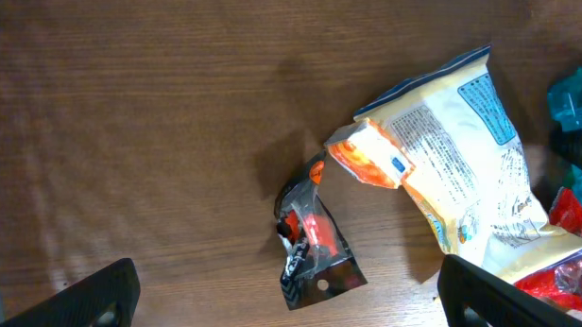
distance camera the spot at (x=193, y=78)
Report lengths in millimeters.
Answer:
277 millimeters
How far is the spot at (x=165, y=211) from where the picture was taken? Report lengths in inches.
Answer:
11.3 inches
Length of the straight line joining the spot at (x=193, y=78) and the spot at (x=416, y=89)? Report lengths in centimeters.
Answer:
19.8 centimeters
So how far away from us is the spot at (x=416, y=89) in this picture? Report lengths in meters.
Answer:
0.267 meters
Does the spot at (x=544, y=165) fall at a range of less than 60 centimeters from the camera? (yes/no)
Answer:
Yes
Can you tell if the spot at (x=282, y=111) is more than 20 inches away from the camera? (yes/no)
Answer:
No
